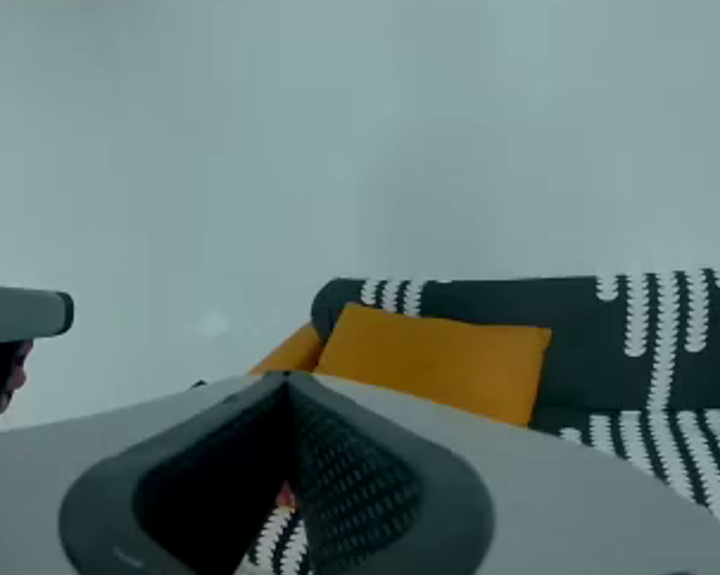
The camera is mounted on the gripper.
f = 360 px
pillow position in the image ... [436, 367]
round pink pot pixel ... round pink pot not visible
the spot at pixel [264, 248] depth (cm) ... 125.1
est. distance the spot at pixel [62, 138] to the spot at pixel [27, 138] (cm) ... 14.7
